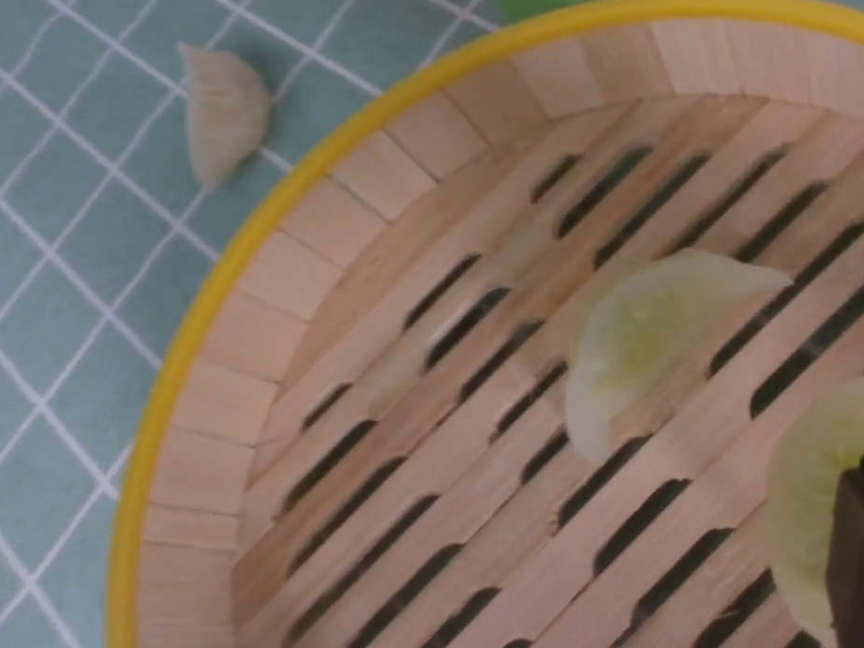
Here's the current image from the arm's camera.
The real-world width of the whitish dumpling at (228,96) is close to 28 mm.
